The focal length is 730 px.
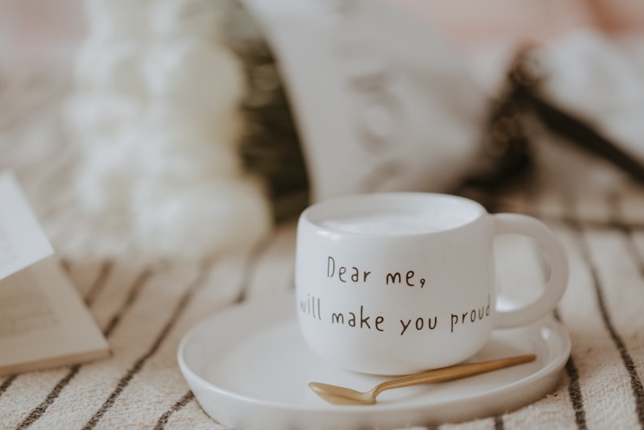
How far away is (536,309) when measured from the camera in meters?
0.45

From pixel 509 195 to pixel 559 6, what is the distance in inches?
16.7

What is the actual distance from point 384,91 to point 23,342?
47 cm

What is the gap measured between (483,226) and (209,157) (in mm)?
408

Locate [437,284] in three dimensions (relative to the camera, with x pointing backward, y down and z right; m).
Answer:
(-0.39, 0.04, 0.06)

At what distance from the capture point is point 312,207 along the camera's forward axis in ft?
1.45

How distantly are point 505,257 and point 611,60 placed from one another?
16.3 inches

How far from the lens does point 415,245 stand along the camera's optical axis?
0.38 metres

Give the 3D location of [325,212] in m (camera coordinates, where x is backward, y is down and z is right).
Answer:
(-0.44, 0.00, 0.00)

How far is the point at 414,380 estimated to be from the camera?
398 millimetres

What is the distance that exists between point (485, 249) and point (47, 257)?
27cm

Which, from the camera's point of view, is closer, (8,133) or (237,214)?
(237,214)

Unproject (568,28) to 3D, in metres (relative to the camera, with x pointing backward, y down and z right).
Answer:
(-1.12, -0.29, 0.39)

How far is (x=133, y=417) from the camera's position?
416 millimetres

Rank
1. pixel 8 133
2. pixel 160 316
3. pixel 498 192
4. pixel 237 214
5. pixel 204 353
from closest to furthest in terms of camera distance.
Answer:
pixel 204 353, pixel 160 316, pixel 237 214, pixel 498 192, pixel 8 133

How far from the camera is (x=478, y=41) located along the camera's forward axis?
1.19 metres

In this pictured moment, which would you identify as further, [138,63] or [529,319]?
[138,63]

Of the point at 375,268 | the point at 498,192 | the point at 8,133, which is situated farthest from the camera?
the point at 8,133

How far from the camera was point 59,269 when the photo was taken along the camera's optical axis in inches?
21.7

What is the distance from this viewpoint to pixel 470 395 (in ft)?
1.23

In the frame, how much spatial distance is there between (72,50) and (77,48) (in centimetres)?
1

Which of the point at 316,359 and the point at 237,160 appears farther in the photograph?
the point at 237,160

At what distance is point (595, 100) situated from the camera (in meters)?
0.88
